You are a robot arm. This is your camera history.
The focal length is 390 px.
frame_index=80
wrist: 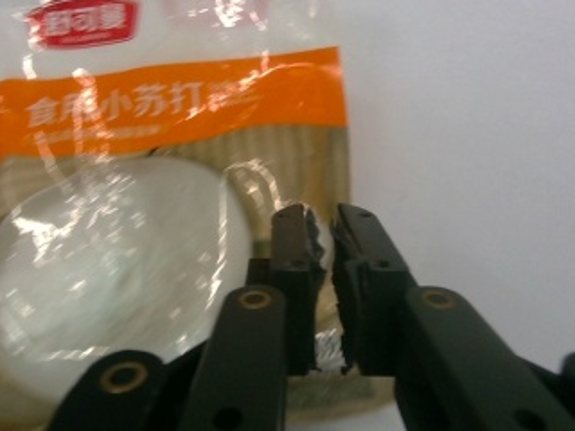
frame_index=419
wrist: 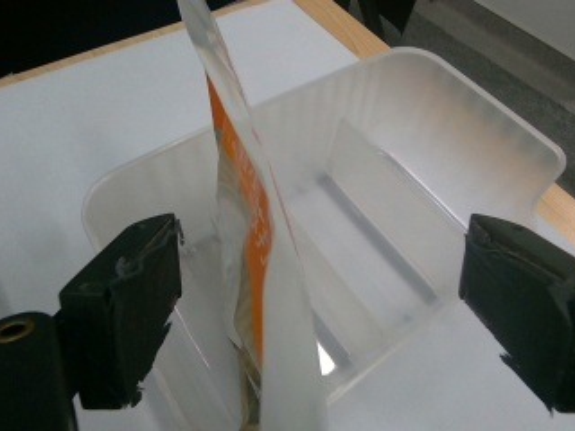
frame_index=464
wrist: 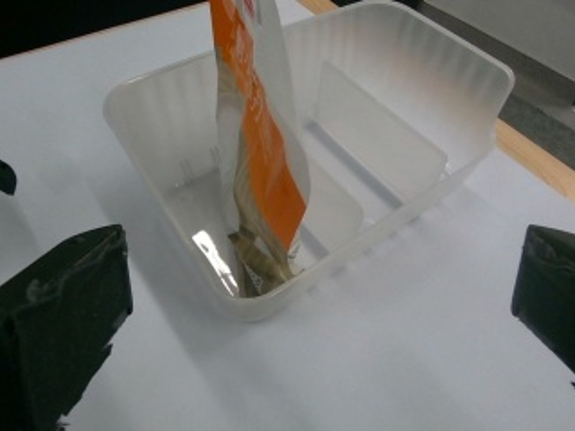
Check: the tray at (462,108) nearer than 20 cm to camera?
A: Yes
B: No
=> B
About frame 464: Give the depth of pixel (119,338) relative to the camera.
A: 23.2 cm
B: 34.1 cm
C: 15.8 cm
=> A
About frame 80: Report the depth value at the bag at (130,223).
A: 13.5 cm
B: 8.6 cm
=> A
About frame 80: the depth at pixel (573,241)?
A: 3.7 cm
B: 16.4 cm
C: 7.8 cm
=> B
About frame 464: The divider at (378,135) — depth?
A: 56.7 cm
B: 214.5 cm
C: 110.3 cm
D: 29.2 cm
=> D
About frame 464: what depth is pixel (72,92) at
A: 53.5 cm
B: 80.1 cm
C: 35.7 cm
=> C
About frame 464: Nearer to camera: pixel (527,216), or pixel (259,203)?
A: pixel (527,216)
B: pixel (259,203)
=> B
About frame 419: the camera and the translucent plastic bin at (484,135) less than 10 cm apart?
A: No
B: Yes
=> A
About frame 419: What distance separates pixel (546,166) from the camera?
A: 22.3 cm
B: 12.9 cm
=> A
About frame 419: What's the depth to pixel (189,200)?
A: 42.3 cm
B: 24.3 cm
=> B
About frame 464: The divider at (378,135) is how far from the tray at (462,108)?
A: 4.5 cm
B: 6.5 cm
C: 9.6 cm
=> B
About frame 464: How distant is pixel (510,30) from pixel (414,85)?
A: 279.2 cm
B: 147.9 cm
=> B
